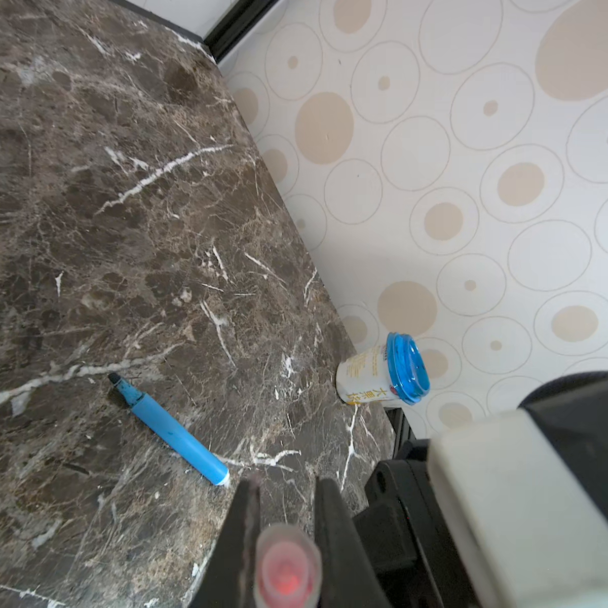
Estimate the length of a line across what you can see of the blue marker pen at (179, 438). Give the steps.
True span: about 12.1 cm
Endpoints: (108, 374), (227, 482)
Span in pixels = sqrt((227 - 108)^2 + (482 - 374)^2) = 161 px
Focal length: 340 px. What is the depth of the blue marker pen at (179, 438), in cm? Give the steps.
Distance = focal length * true span / span in pixels = 340 * 12.1 / 161 = 25.6 cm
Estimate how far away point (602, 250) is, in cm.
49.3
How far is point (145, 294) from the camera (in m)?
0.290
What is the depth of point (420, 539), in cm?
11.7
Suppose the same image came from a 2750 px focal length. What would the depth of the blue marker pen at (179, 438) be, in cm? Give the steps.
Distance = focal length * true span / span in pixels = 2750 * 12.1 / 161 = 206.7 cm
